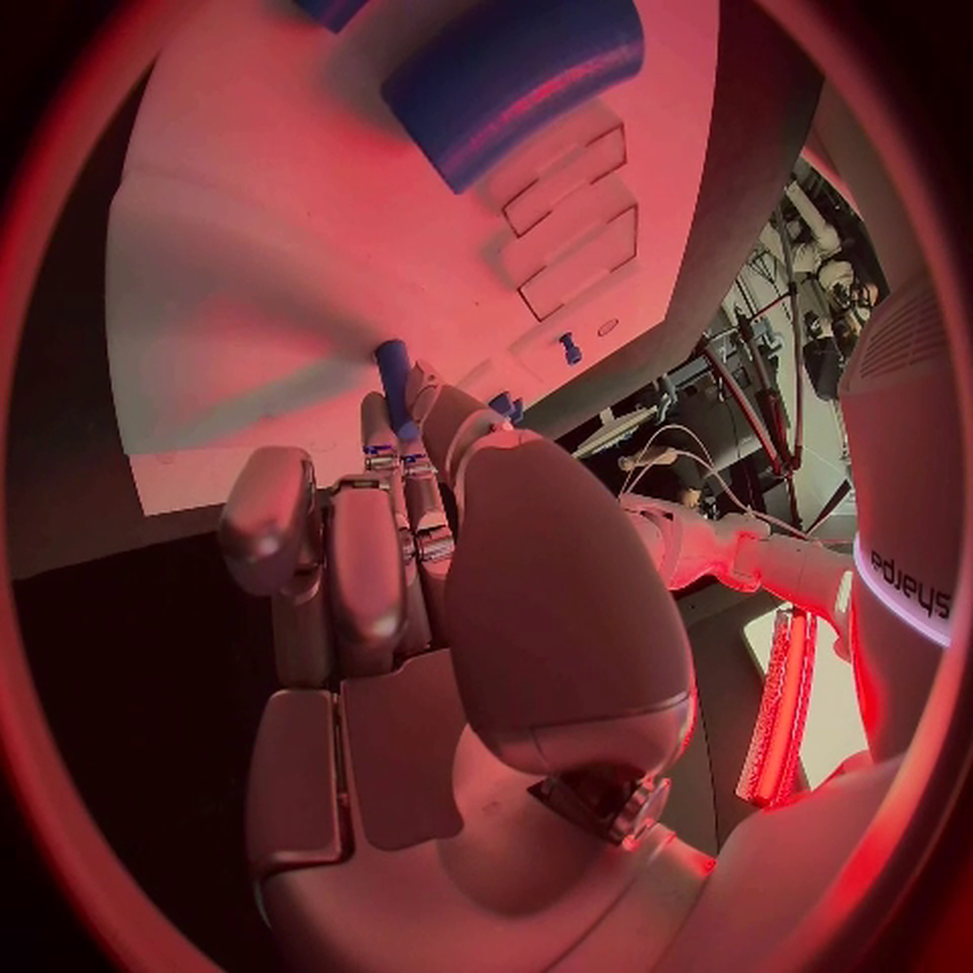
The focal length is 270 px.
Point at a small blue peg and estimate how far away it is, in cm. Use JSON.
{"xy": [394, 369], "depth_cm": 12.4}
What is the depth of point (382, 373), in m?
0.13
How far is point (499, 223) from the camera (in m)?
0.10
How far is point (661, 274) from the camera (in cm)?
17.6
